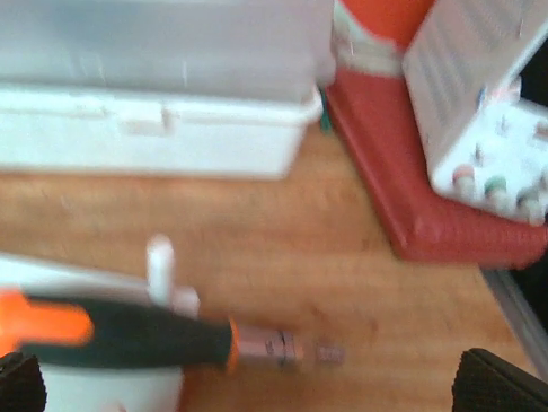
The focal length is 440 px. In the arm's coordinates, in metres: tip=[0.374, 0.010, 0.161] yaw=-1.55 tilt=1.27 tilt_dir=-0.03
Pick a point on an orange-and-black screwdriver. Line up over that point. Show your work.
Orange-and-black screwdriver: pixel (71, 332)
Where the gripper would land: below the picture
Gap right in the picture ≈ -0.065 m
Gap up in the picture ≈ 0.056 m
Picture right, in the arm's axes = (cos(yaw), sin(yaw)) = (cos(-1.55), sin(-1.55)) = (0.021, -1.000)
Picture up, in the arm's axes = (-sin(yaw), cos(yaw)) = (1.000, 0.021)
Move = gap right × picture right + gap up × picture up = -0.065 × (0.021, -1.000) + 0.056 × (1.000, 0.021) = (0.055, 0.066) m
Goal = tip + move = (0.374, 0.010) + (0.055, 0.066) = (0.429, 0.076) m
Distance to move = √(0.055² + 0.066²) = 0.086 m
Already lined up (within 0.02 m)? 0.086 ≥ 0.02, so no
